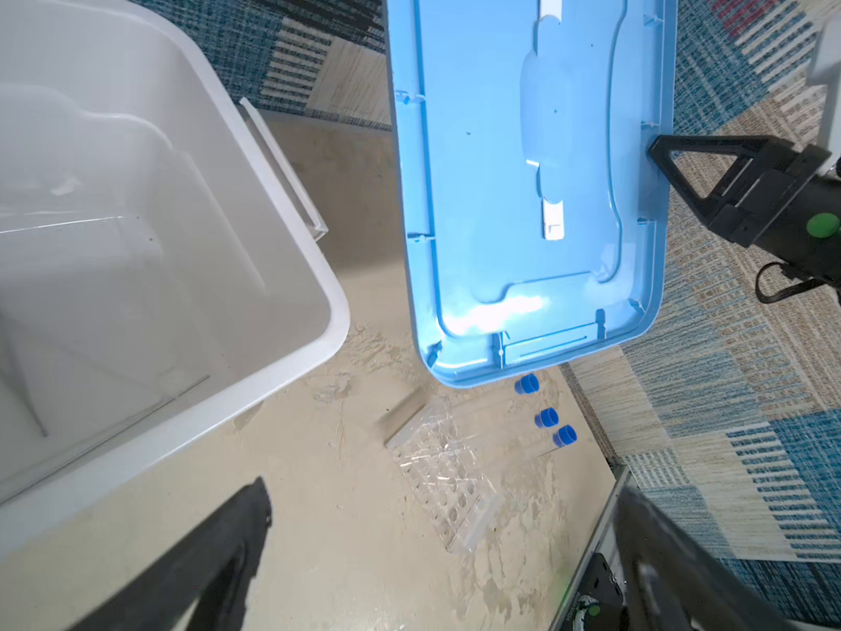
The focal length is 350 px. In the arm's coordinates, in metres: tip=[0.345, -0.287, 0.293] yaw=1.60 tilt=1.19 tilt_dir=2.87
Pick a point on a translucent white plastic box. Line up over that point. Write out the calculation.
Translucent white plastic box: pixel (151, 298)
Spot straight below the gripper: (221, 554)
Offset right in the picture: about -0.112 m
Offset up in the picture: about 0.170 m
Picture right, in the arm's axes = (cos(yaw), sin(yaw)) = (cos(1.60), sin(1.60)) = (-0.029, 1.000)
Picture up, in the arm's axes = (-sin(yaw), cos(yaw)) = (-1.000, -0.029)
Move = offset right * picture right + offset up * picture up = -0.112 * (-0.029, 1.000) + 0.170 * (-1.000, -0.029) = (-0.167, -0.117) m
Goal = tip + move = (0.345, -0.287) + (-0.167, -0.117) = (0.178, -0.404) m
Length of the move = sqrt((-0.167)^2 + (-0.117)^2) = 0.204 m
Lined up already (within 0.02 m)? 0.204 >= 0.02, so no
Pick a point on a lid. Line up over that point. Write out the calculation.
Lid: pixel (533, 95)
Spot straight below the gripper: (221, 554)
Offset right in the picture: about 0.061 m
Offset up in the picture: about 0.238 m
Picture right, in the arm's axes = (cos(yaw), sin(yaw)) = (cos(1.60), sin(1.60)) = (-0.029, 1.000)
Picture up, in the arm's axes = (-sin(yaw), cos(yaw)) = (-1.000, -0.029)
Move = offset right * picture right + offset up * picture up = 0.061 * (-0.029, 1.000) + 0.238 * (-1.000, -0.029) = (-0.240, 0.054) m
Goal = tip + move = (0.345, -0.287) + (-0.240, 0.054) = (0.105, -0.233) m
Length of the move = sqrt((-0.240)^2 + 0.054^2) = 0.246 m
Lined up already (within 0.02 m)? 0.246 >= 0.02, so no
